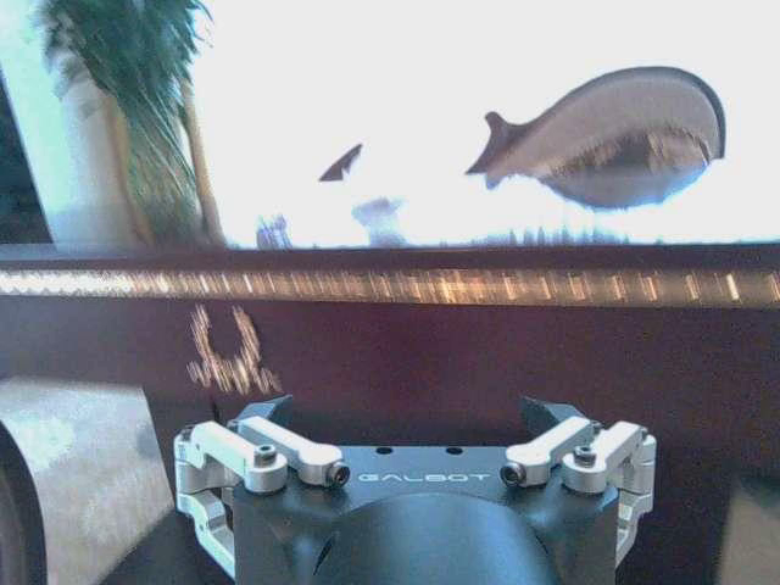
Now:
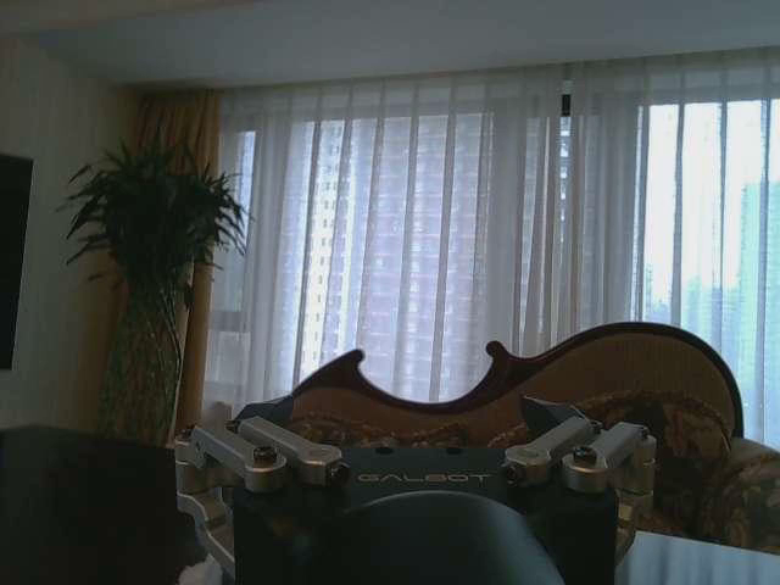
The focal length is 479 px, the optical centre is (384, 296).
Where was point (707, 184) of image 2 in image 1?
out of view
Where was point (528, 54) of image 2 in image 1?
out of view
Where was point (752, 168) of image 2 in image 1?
out of view
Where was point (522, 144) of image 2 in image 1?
out of view
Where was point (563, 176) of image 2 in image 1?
out of view
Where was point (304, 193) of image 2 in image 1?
out of view
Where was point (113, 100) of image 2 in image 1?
out of view
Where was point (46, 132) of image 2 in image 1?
out of view
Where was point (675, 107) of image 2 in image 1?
out of view
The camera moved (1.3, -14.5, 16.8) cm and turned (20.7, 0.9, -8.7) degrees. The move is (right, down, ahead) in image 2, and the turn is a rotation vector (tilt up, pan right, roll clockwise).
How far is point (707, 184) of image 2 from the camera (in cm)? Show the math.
Same point in image 1: out of view, so can't triangulate
Depth by eye ≈ 218.5 cm
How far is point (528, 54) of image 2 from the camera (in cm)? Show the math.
Same point in image 1: out of view, so can't triangulate
Depth by eye ≈ 216.6 cm
